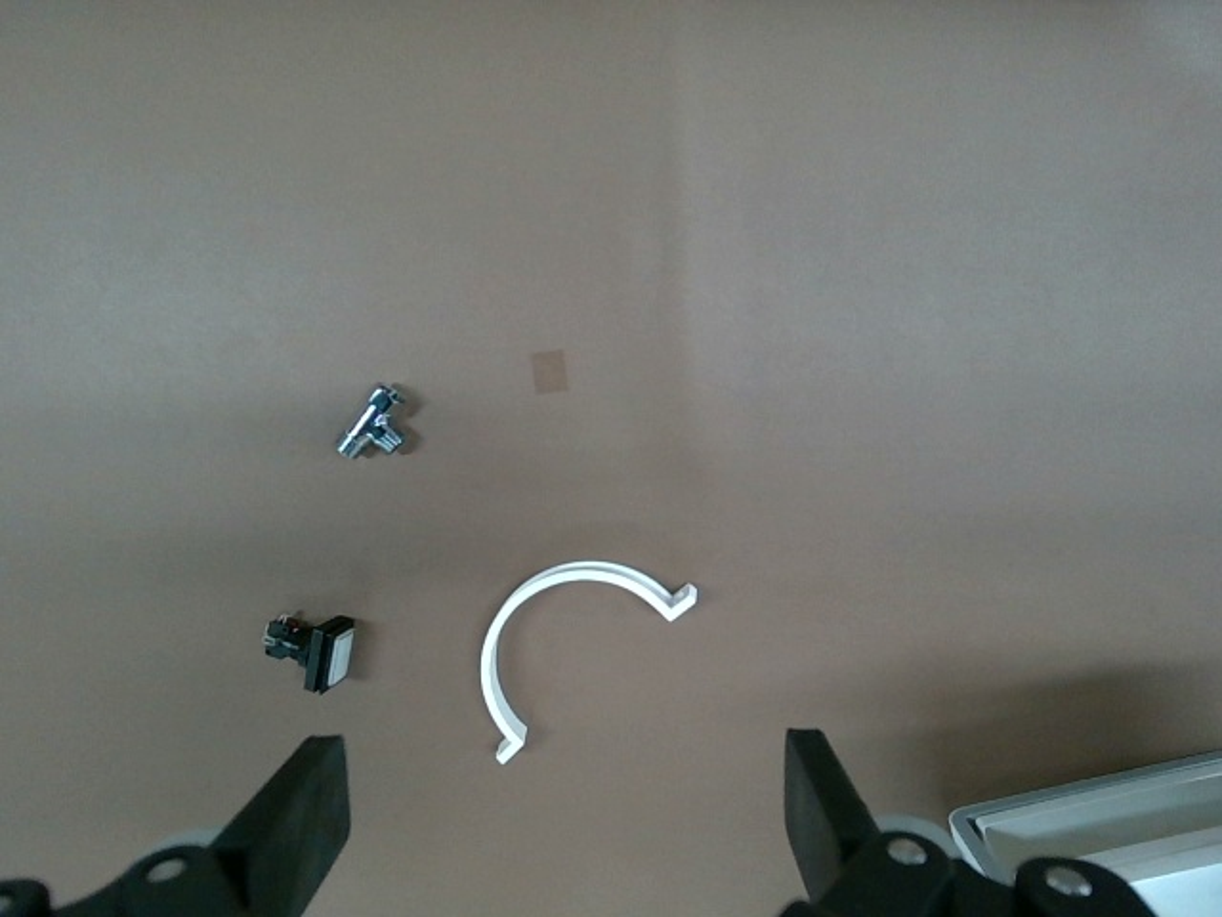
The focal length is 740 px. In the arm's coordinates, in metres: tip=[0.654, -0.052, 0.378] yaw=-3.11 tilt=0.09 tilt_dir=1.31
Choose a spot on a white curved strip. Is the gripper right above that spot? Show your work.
White curved strip: at (587, 572)
Where the gripper would land: (617, 458)
Offset right in the image ≈ -0.025 m
Offset up in the image ≈ -0.082 m
Image right, in the arm's axes = (cos(yaw), sin(yaw)) = (cos(-3.11), sin(-3.11)) = (-1.000, -0.032)
Image up, in the arm's axes = (-sin(yaw), cos(yaw)) = (0.032, -1.000)
Move = offset right · image right + offset up · image up = -0.025 · (-1.000, -0.032) + (-0.082) · (0.032, -1.000) = (0.022, 0.083) m
Goal = tip + move = (0.654, -0.052) + (0.022, 0.083) = (0.676, 0.031) m
Length of the move = √(0.022² + 0.083²) = 0.086 m
Lined up (within 0.02 m)? 0.086 ≥ 0.02, so no
